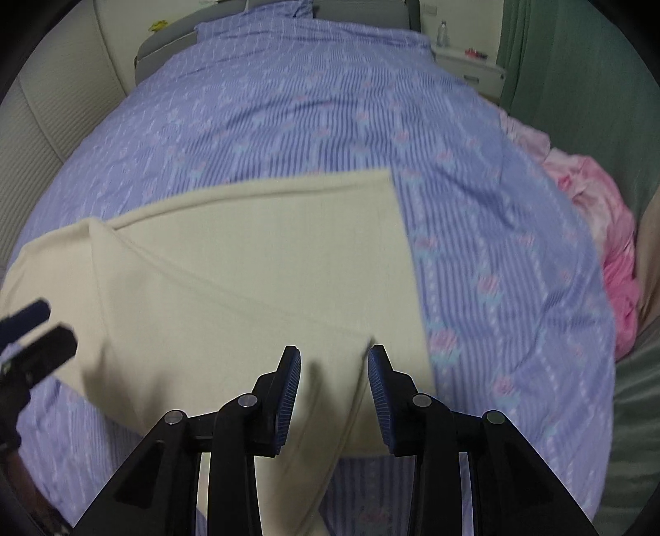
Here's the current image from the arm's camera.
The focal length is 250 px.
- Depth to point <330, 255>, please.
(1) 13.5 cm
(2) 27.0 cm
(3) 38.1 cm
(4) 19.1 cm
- 4
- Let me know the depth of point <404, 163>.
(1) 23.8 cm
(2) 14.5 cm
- 1
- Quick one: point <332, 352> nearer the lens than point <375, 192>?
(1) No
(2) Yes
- 2
